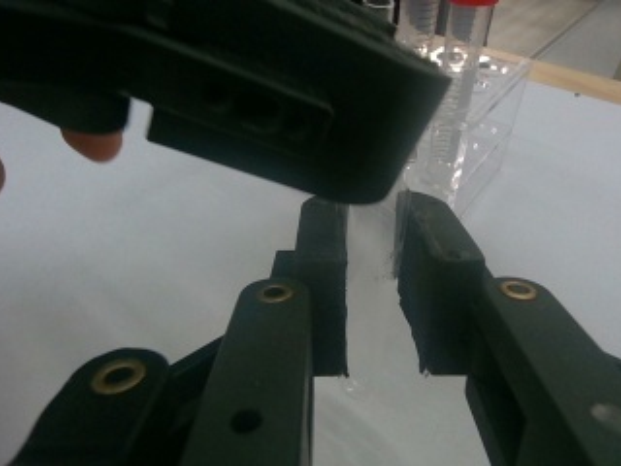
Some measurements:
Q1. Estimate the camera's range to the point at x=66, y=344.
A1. Roughly 198 millimetres.

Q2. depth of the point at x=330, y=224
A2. Roughly 89 millimetres.

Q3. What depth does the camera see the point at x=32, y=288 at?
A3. The depth is 223 millimetres.

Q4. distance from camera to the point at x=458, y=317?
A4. The camera is 78 millimetres from the point at x=458, y=317.

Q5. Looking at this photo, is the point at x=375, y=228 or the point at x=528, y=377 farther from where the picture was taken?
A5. The point at x=375, y=228 is farther.

